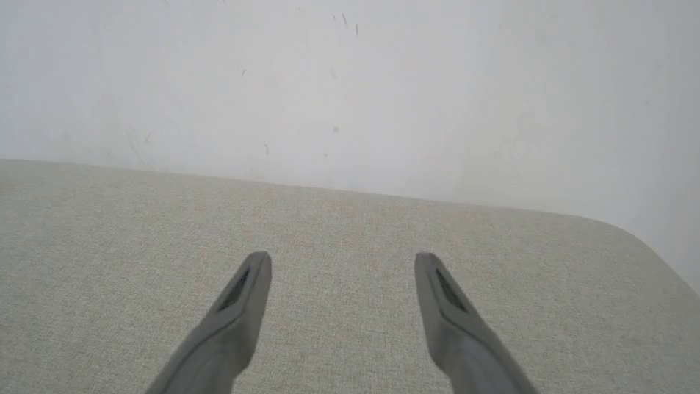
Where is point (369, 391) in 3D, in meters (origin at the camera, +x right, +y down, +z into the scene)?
(0.013, 0.131, 0.239)

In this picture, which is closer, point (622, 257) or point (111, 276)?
point (111, 276)

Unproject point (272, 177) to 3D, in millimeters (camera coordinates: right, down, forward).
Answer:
(-146, -36, 685)

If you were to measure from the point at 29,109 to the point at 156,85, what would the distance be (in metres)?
0.292

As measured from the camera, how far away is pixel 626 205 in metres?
0.618

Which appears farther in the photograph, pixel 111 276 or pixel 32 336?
pixel 111 276

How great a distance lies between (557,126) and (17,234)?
2.343 feet

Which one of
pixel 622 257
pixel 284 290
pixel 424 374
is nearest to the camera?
pixel 424 374

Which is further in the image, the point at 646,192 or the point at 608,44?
the point at 646,192

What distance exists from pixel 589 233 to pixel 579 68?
244mm

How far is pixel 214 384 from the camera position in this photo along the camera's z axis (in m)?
0.069

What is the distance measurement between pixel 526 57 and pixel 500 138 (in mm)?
123

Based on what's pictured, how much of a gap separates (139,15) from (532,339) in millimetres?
687

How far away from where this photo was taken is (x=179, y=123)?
2.148 ft

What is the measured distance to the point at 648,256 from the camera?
430mm

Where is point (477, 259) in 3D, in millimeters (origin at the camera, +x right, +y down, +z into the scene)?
(132, 65, 375)

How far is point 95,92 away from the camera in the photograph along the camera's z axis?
2.123ft

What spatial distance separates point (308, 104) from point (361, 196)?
211 millimetres

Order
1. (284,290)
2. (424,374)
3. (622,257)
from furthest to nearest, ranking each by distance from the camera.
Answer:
(622,257), (284,290), (424,374)

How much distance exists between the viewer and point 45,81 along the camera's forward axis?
64.9cm

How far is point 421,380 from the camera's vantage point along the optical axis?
0.248 m

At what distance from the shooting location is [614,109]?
0.549 metres

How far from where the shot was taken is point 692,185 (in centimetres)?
58.5
